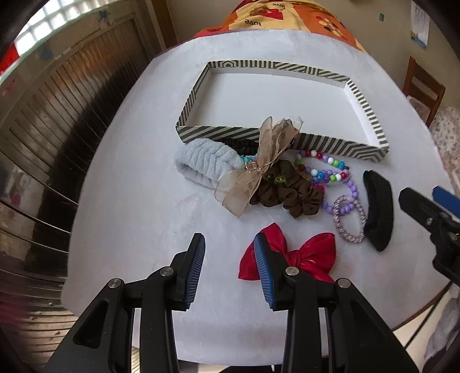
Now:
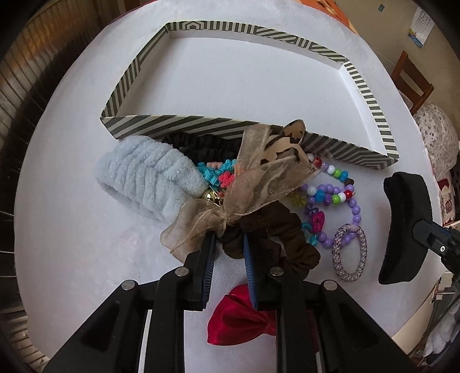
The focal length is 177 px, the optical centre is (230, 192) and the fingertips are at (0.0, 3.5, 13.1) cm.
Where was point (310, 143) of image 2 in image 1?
[314, 142]
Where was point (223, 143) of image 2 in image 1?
[255, 145]
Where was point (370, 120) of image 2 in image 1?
[367, 124]
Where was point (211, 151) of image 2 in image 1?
[247, 149]
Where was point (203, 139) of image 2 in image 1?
[242, 142]
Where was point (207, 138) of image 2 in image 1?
[245, 141]
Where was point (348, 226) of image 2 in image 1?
[345, 197]
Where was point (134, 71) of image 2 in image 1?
[192, 98]
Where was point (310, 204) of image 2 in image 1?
[313, 180]
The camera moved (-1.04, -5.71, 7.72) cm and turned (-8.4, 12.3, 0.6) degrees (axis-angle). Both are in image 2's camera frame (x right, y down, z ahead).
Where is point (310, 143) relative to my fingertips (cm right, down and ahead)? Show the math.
In image 1: (314, 142)
Lens distortion: too large to triangulate
Estimated depth ≈ 14.2 cm
Right of the camera ≈ 7.2 cm
Down from the camera ≈ -4.4 cm
Offset = (right, down, depth) - fingertips = (7.2, -4.4, 14.2) - (0.0, 3.5, 13.1) = (7.2, -7.9, 1.1) cm
If I closed now, would that point be between the fingertips? no
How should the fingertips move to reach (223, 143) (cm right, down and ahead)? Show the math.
In image 1: (255, 145)
Lens distortion: too large to triangulate
Estimated depth ≈ 14.5 cm
Right of the camera = (x - centre x) × depth / focal length = (223 - 230) × 14.5 / 177 = -0.6 cm
Down from the camera = (y - centre y) × depth / focal length = (143 - 192) × 14.5 / 177 = -4.0 cm
Offset = (right, down, depth) - fingertips = (-0.6, -4.0, 14.5) - (0.0, 3.5, 13.1) = (-0.6, -7.5, 1.4) cm
If I closed now, would that point be between the fingertips? no
